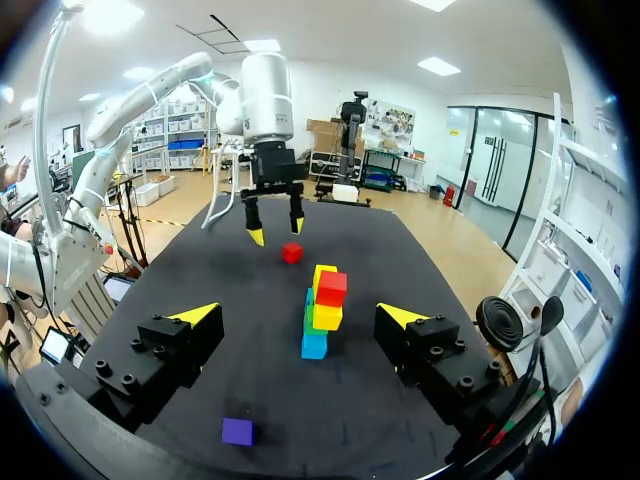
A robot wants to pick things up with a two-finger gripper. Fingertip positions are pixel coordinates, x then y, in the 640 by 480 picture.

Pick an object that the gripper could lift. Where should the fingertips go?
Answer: [[277, 254], [306, 256]]

